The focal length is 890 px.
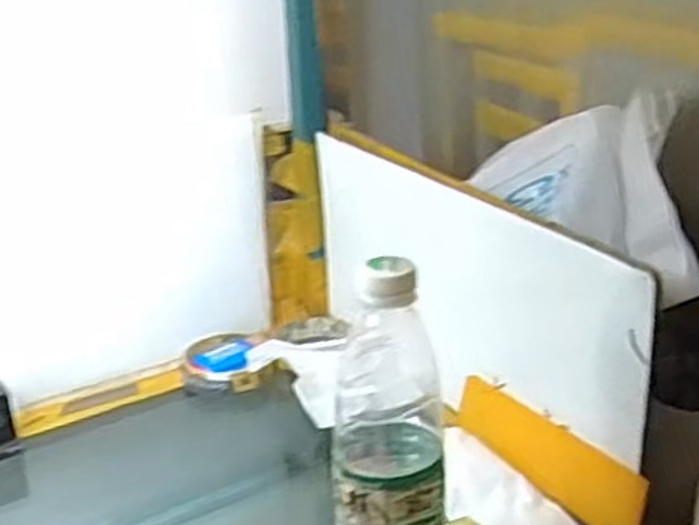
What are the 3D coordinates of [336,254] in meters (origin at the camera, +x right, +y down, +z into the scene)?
(-0.012, -0.008, 0.905)

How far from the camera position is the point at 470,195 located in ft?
2.319

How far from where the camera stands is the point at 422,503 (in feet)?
1.629

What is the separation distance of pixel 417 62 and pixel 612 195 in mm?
405

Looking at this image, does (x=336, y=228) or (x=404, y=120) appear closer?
(x=336, y=228)

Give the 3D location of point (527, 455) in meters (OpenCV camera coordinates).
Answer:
(0.141, 0.153, 0.696)

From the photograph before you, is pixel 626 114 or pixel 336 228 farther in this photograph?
pixel 336 228

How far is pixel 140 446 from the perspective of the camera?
37.14 inches

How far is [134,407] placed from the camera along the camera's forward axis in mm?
865

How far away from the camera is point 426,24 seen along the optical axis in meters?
0.986

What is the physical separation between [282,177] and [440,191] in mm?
227

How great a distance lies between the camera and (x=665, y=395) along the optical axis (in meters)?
0.688

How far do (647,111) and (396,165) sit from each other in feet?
0.749

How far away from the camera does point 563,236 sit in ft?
2.000

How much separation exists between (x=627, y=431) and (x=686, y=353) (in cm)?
10.9

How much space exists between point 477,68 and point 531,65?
102 mm

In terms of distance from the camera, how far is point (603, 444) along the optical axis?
0.616 metres

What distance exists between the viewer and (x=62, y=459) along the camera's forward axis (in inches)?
35.46

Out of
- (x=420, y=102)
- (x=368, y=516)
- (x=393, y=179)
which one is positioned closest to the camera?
(x=368, y=516)

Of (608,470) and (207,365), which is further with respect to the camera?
(207,365)

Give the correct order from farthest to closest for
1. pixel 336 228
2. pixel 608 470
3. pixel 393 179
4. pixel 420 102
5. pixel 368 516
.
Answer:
pixel 420 102 > pixel 336 228 > pixel 393 179 > pixel 608 470 > pixel 368 516

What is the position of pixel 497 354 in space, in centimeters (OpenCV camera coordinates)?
(12.0, 7.5, 71.4)

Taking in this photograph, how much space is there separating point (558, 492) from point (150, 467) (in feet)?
1.531
